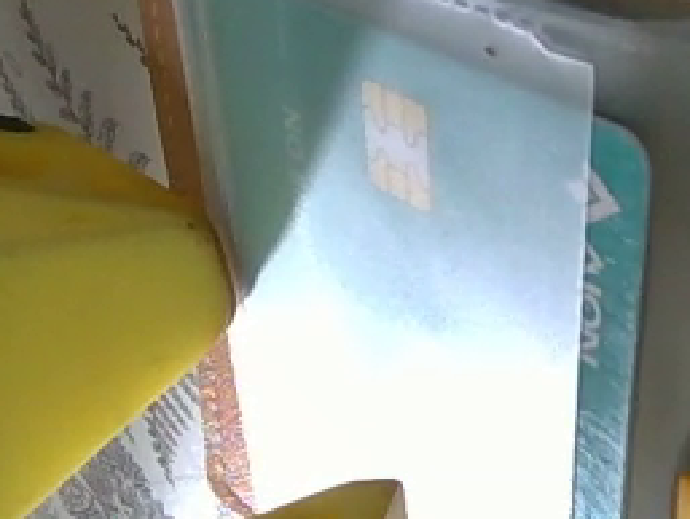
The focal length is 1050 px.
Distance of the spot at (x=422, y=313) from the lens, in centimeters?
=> Roughly 10.9 centimeters
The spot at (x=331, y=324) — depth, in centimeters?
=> Roughly 12.4 centimeters
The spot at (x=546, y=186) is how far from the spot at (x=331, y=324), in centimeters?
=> Roughly 4.2 centimeters
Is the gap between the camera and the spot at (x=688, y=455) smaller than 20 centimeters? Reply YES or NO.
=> YES
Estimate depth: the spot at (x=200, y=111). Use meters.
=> Roughly 0.128 meters
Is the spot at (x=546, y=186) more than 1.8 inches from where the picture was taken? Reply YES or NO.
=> YES
